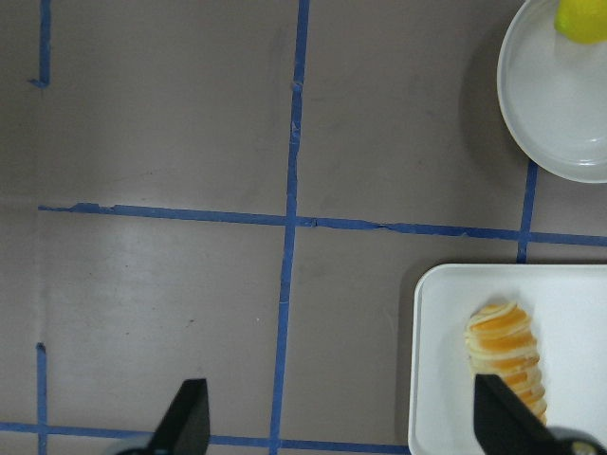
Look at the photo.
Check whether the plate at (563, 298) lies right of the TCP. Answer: Yes.
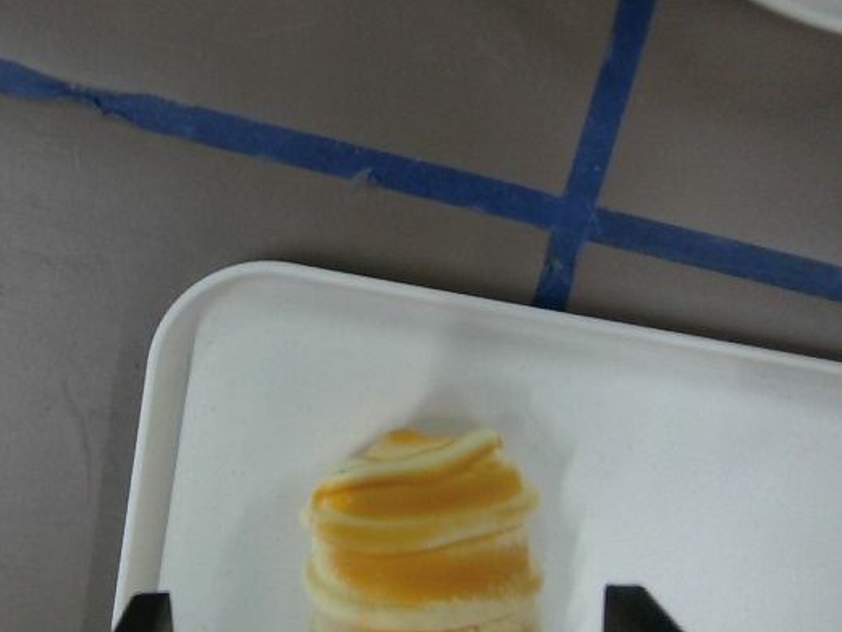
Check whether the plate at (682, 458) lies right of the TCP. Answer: Yes.
